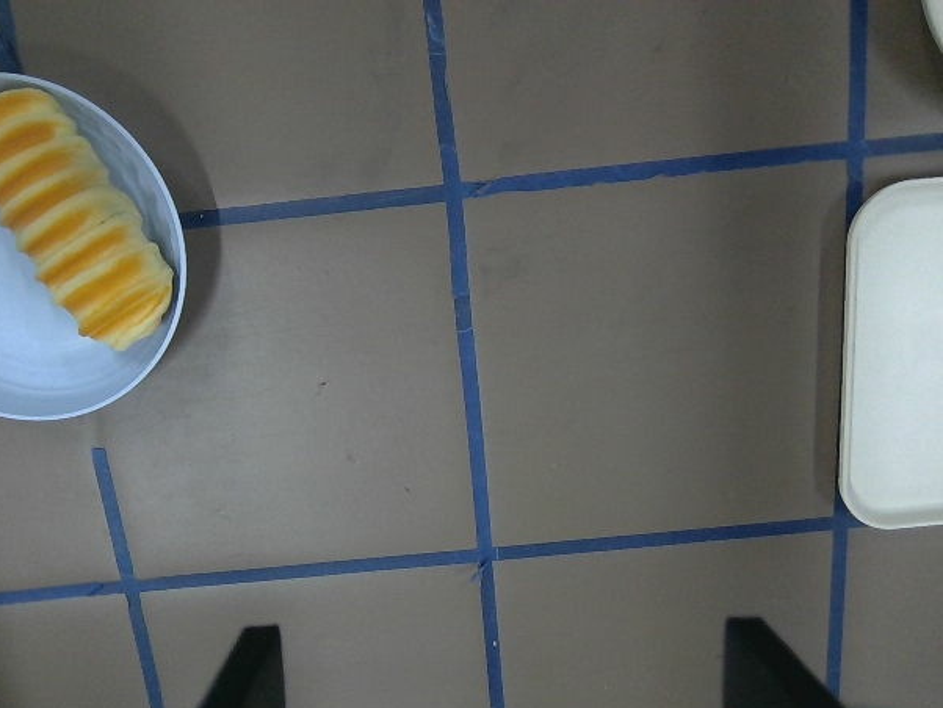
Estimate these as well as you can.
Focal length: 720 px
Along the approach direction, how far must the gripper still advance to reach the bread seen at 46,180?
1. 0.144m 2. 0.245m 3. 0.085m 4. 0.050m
2
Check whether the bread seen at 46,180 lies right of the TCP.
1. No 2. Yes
1
